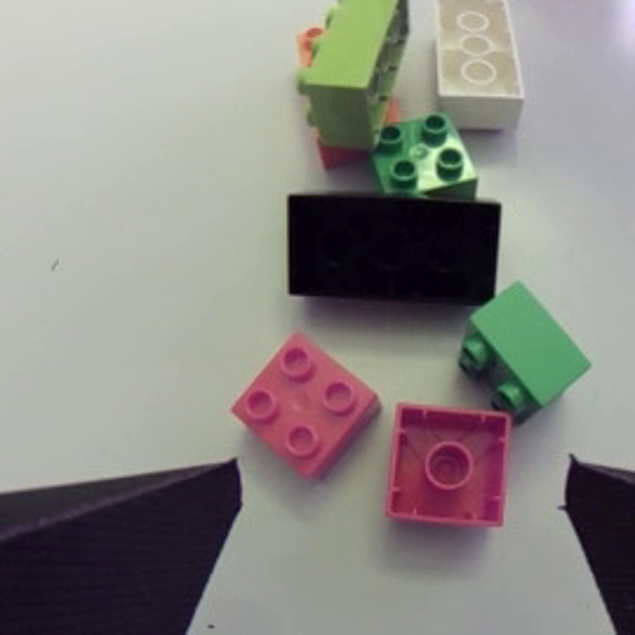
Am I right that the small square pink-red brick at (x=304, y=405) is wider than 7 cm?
no
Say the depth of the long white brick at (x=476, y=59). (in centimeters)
18.5
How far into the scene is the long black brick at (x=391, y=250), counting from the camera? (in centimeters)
15.9
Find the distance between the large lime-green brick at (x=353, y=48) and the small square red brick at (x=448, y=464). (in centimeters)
12.6
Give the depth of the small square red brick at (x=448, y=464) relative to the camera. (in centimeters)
14.4
